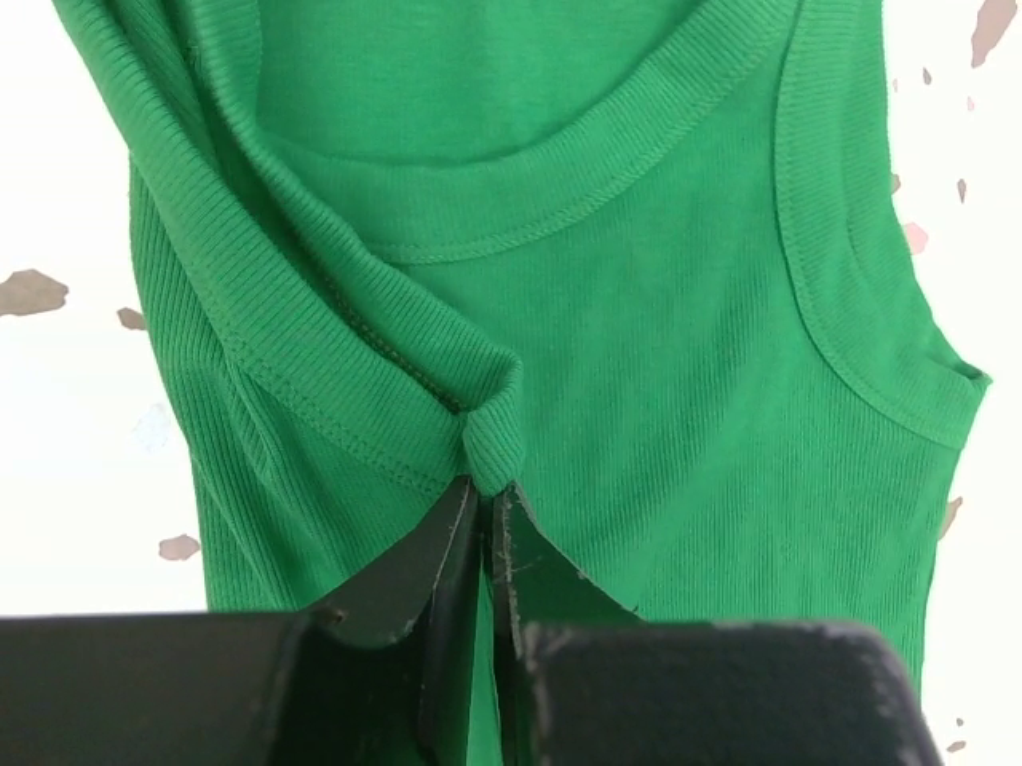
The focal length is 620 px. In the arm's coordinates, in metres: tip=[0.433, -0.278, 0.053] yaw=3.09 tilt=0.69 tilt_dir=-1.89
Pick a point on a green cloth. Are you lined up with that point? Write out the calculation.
Green cloth: pixel (572, 248)
Where the gripper would land, going straight down: (474, 468)
Gap right in the image ≈ 0.032 m
Gap up in the image ≈ 0.059 m
Image right, in the arm's axes = (cos(yaw), sin(yaw)) = (cos(3.09), sin(3.09)) = (-0.999, 0.052)
Image up, in the arm's axes = (-sin(yaw), cos(yaw)) = (-0.052, -0.999)
Move = gap right × image right + gap up × image up = 0.032 × (-0.999, 0.052) + 0.059 × (-0.052, -0.999) = (-0.035, -0.057) m
Goal = tip + move = (0.433, -0.278) + (-0.035, -0.057) = (0.398, -0.335) m
Distance to move = √((-0.035)² + (-0.057)²) = 0.067 m
Lined up (within 0.02 m)? 0.067 ≥ 0.02, so no
